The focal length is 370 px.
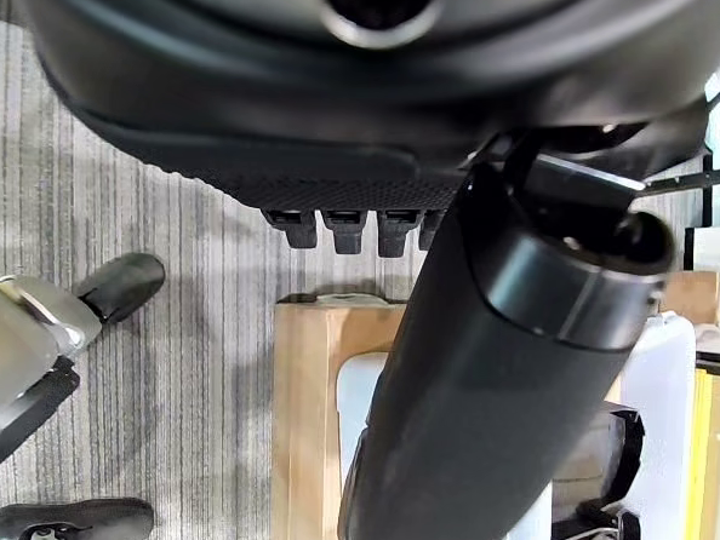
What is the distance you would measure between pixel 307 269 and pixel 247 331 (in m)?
0.148

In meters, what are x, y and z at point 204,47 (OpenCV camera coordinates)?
(-0.019, -0.027, 0.047)

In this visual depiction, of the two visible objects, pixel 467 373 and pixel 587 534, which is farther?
pixel 587 534

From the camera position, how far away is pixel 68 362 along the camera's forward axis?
10.28 inches

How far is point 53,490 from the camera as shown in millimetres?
484

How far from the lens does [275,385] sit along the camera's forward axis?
0.628 m

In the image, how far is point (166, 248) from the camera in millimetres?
562

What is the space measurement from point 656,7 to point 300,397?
0.575m

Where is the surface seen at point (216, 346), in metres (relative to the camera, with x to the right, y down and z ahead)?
(-0.228, 0.123, 0.589)

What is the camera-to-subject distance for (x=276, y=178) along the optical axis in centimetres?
8.2

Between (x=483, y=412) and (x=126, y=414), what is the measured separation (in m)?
0.612

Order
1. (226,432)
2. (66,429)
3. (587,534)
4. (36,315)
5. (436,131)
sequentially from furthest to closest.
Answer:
(226,432)
(66,429)
(587,534)
(36,315)
(436,131)

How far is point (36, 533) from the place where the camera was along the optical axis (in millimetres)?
441

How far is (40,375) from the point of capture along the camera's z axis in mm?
230

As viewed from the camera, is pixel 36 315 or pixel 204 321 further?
pixel 204 321

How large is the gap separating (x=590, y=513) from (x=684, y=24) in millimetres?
557

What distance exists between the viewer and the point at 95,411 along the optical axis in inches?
20.12

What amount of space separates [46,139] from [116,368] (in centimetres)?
32.1

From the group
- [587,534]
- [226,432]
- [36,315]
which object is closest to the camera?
[36,315]

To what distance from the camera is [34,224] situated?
1.618 ft

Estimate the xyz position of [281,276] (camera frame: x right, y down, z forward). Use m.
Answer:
(-0.137, 0.013, 0.648)

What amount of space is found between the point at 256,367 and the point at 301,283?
161mm

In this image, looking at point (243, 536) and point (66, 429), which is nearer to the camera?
point (66, 429)
